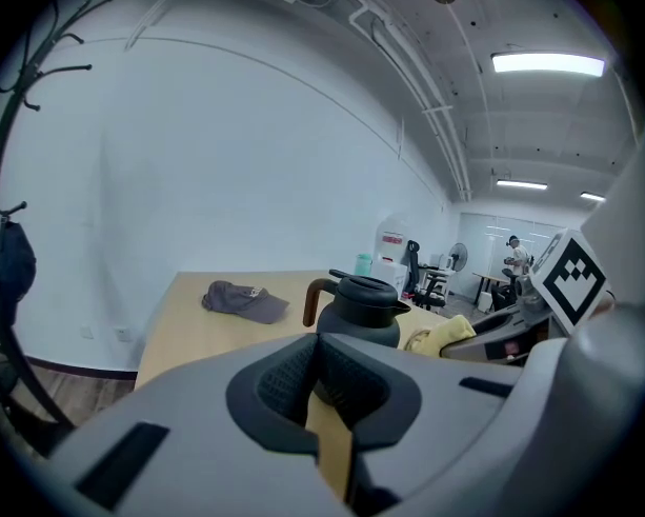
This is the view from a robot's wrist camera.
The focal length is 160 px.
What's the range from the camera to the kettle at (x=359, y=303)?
Roughly 0.212 metres.
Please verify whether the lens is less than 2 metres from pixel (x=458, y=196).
no
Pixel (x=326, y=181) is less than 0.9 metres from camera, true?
no
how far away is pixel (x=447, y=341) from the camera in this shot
It's about 0.145 metres away.
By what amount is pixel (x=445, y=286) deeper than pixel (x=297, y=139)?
Close to 1.274 metres.
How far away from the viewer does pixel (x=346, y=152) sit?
I'd say 1.162 metres.
